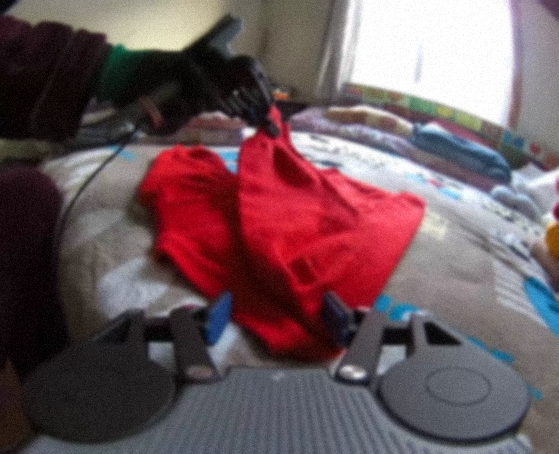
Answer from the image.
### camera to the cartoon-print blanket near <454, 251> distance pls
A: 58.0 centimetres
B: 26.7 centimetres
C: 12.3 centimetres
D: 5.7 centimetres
B

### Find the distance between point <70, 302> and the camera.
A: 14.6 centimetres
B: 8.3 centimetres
A

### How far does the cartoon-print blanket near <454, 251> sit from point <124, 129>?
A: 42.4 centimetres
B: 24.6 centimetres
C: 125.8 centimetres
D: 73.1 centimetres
D

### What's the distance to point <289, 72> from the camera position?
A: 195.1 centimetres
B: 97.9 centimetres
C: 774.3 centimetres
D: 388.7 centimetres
A

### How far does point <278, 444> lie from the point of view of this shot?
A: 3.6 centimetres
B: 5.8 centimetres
A

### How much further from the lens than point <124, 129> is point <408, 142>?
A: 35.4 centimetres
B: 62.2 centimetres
B

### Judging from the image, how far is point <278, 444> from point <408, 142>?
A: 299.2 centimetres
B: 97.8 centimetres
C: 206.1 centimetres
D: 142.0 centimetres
D

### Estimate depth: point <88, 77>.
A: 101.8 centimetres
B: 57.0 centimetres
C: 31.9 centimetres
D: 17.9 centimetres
D

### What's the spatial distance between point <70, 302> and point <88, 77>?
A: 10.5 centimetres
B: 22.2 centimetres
B

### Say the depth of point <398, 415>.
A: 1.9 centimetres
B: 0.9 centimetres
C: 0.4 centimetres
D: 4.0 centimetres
D

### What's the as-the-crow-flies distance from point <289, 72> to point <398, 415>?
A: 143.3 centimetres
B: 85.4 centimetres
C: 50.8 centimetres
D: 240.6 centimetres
D

